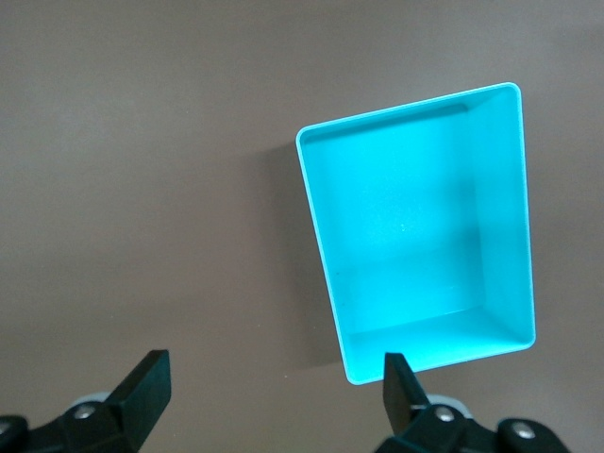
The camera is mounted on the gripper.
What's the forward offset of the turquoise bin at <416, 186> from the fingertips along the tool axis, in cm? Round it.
34
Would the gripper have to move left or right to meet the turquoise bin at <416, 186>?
right
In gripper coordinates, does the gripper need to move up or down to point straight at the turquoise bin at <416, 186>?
up
